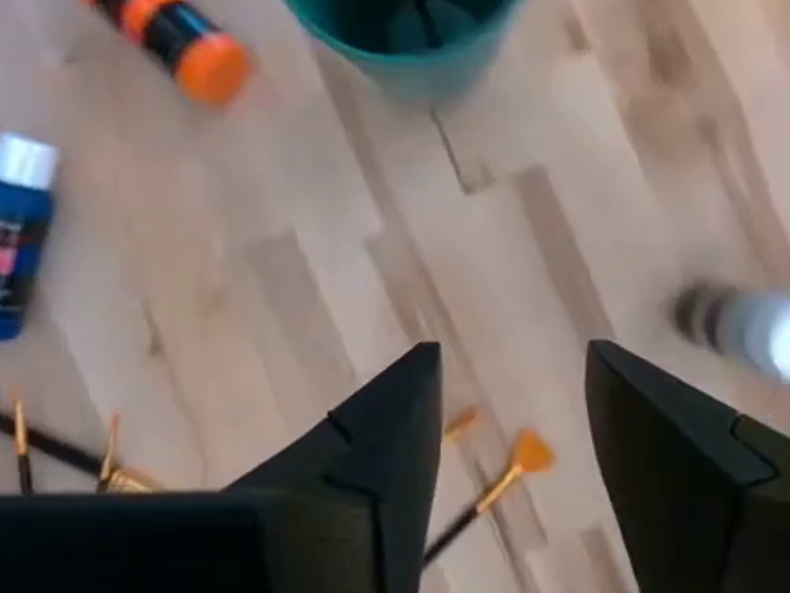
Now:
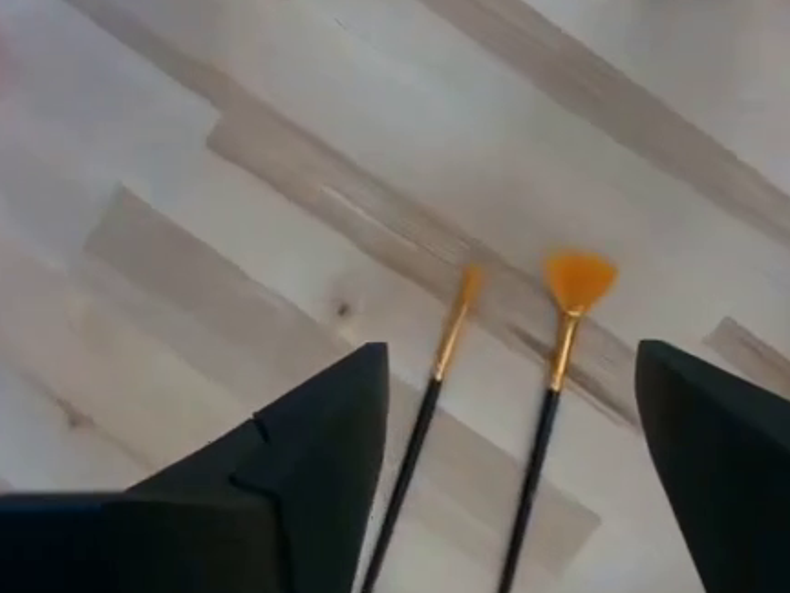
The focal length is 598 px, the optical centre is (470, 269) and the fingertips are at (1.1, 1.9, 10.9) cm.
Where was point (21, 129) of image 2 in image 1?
[255, 157]
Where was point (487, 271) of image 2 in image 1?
[481, 417]
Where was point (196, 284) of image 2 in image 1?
[300, 317]
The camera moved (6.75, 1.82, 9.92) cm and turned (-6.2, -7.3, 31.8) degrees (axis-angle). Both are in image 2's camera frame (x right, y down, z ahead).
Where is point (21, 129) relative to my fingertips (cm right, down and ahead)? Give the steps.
In image 1: (255, 157)
Lens distortion: small
Without the rotation = (255, 157) rotated by (6.2, 7.3, -31.8) degrees = (289, 206)
Disparity in x = 289 - 21 = 268 px
Pixels from centre = 289 - 470 = -181 px
Depth = (focal length · move right - pixels from centre · move ahead) / disparity = (598 · 6.75 - (-181) · 9.92) / 268 = (4036.5 - (-1795.52)) / 268 = 5832.02 / 268 = 21.8 cm
Right of the camera ≈ -16.6 cm
Down from the camera ≈ -5.2 cm
Offset = (right, down, depth) - fingertips = (-16.6, -5.2, 21.8) - (1.1, 1.9, 10.9) = (-17.7, -7.1, 10.9) cm
Between the fingers? no
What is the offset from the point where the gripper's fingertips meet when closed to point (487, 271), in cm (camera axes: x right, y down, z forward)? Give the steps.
In image 1: (481, 417)
Lens distortion: small
Without the rotation = (481, 417) rotated by (6.2, 7.3, -31.8) degrees = (612, 307)
Disparity in x = 612 - 487 = 125 px
Pixels from centre = 612 - 470 = 142 px
Depth = (focal length · move right - pixels from centre · move ahead) / disparity = (598 · 6.75 - 142 · 9.92) / 125 = (4036.5 - 1408.64) / 125 = 2627.86 / 125 = 21.0 cm
Right of the camera = (x - centre x) · depth / focal length = (487 - 470) · 21.0 / 598 = 0.6 cm
Down from the camera = (y - centre y) · depth / focal length = (271 - 269) · 21.0 / 598 = 0.1 cm
Offset = (right, down, depth) - fingertips = (0.6, 0.1, 21.0) - (1.1, 1.9, 10.9) = (-0.5, -1.8, 10.1) cm
Between the fingers? no
